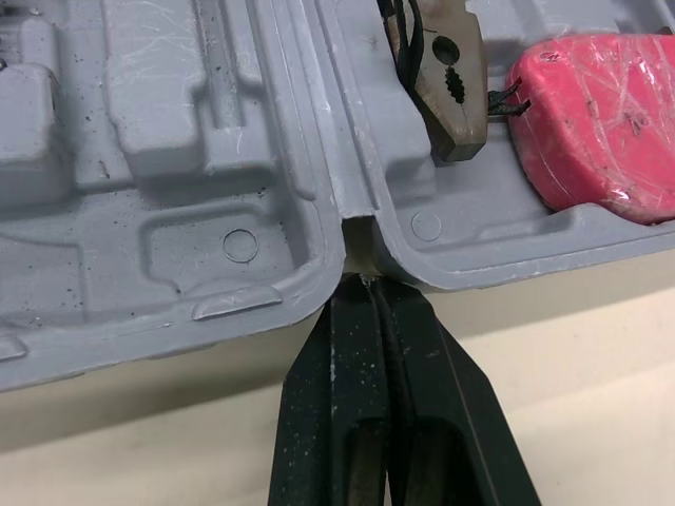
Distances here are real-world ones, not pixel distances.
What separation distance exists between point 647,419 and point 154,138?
14.3 cm

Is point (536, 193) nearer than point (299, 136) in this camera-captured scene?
No

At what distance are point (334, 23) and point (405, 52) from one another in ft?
0.061

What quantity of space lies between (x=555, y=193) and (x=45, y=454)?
0.434 ft

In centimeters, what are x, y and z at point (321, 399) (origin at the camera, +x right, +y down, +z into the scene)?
(-0.3, 2.2, 6.3)

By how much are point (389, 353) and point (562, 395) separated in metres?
0.065

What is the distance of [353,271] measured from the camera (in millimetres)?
104

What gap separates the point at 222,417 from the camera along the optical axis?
90 mm

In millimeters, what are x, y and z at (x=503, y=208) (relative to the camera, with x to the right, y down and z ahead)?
(45, -13, 113)

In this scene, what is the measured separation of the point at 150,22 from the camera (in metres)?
0.091

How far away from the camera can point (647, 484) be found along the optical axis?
0.106 metres

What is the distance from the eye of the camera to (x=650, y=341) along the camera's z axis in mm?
119

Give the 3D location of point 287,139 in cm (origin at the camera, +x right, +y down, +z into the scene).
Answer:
(-1.1, -2.5, 8.7)

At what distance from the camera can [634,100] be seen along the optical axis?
0.111 m

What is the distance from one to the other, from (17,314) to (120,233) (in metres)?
0.025

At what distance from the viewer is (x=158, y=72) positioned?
0.287 ft

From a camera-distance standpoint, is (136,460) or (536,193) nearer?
(136,460)

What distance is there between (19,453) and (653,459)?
0.492ft

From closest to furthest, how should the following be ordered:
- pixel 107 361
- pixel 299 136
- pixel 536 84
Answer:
pixel 107 361
pixel 299 136
pixel 536 84

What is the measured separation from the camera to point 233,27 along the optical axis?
95 mm

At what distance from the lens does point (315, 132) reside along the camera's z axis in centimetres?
8.8

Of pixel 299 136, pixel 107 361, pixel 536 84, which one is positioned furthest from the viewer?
pixel 536 84
